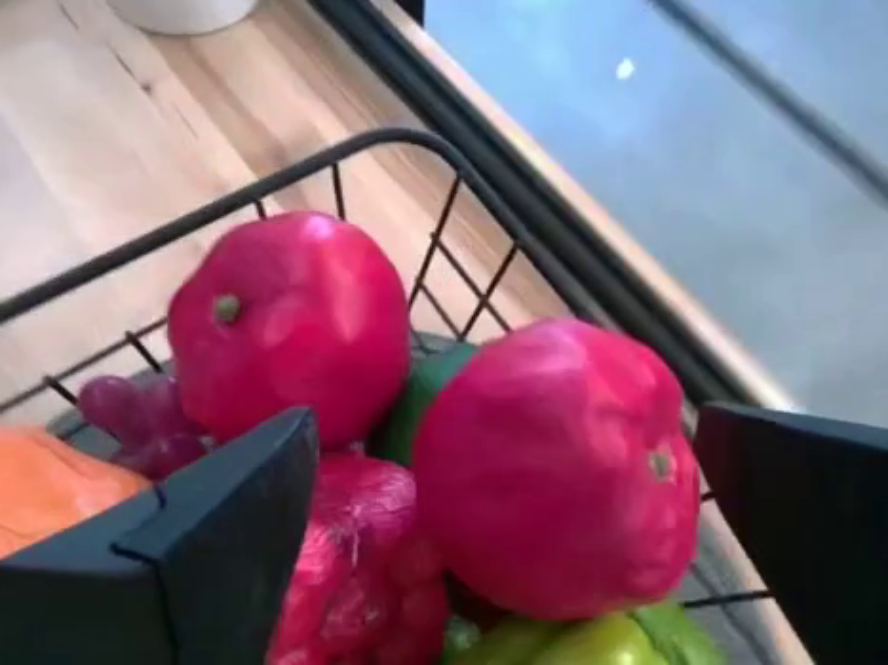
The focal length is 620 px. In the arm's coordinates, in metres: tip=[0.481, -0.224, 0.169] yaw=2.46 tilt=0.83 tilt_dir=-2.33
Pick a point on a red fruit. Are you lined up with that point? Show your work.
Red fruit: pixel (552, 462)
Spot straight below the gripper: (490, 460)
Offset right in the picture ≈ 0.012 m
Offset up in the picture ≈ -0.002 m
Picture right, in the arm's axes = (cos(yaw), sin(yaw)) = (cos(2.46), sin(2.46)) = (-0.777, 0.630)
Picture up, in the arm's axes = (-sin(yaw), cos(yaw)) = (-0.630, -0.777)
Move = offset right × picture right + offset up × picture up = 0.012 × (-0.777, 0.630) + (-0.002) × (-0.630, -0.777) = (-0.008, 0.009) m
Target = tip + move = (0.481, -0.224) + (-0.008, 0.009) = (0.473, -0.215) m
Distance to move = √((-0.008)² + 0.009²) = 0.012 m
Lined up (within 0.02 m)? 0.012 < 0.02, so yes
